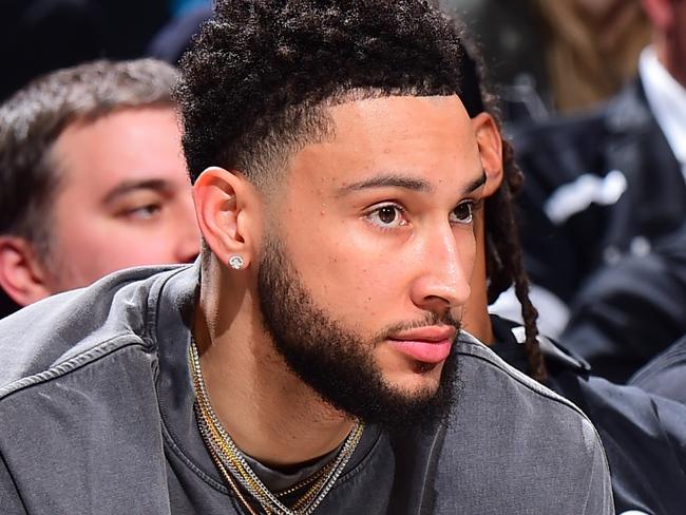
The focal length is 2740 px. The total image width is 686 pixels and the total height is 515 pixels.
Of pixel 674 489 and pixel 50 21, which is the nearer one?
pixel 674 489

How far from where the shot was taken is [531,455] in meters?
3.39

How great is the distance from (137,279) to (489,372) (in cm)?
50

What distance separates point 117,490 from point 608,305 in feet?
6.81

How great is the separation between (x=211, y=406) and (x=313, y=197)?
14.6 inches

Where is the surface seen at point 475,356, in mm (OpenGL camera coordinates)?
(169, -126, -3493)

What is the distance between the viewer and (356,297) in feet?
10.2

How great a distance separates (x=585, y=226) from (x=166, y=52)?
1.07 meters

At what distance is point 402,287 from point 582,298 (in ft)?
7.02

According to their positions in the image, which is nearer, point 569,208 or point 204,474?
point 204,474

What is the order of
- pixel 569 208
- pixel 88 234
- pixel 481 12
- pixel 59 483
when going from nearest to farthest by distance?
pixel 59 483, pixel 88 234, pixel 569 208, pixel 481 12

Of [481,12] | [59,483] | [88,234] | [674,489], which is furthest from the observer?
[481,12]

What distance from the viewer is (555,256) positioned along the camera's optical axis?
6113 mm

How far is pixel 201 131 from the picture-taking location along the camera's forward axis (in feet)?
10.9

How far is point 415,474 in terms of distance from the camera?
3.42m

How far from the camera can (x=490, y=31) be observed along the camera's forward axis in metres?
7.57

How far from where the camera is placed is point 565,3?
7660mm

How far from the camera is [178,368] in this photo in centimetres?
340

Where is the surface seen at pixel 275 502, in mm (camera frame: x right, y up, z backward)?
(-82, -302, -3367)

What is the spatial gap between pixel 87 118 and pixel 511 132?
219 cm

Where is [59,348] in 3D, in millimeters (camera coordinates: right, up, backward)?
(-337, -109, -3257)

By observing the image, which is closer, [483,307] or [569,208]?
[483,307]

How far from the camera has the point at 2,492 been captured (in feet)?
10.00
